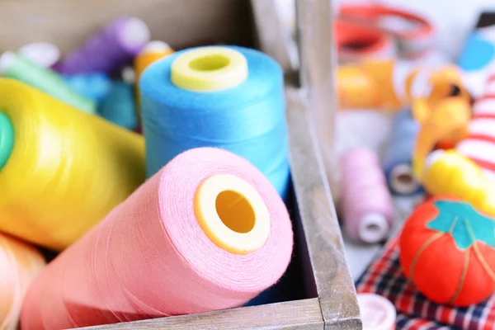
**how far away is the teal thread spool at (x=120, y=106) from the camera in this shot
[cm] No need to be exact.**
41 centimetres

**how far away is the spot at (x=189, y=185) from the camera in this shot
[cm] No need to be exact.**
26 centimetres

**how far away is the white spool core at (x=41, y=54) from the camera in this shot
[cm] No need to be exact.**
41 centimetres

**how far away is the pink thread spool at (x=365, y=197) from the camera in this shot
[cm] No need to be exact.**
42 centimetres

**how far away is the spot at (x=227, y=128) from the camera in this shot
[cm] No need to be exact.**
30 centimetres

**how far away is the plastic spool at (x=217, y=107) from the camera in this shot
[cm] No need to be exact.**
29 centimetres

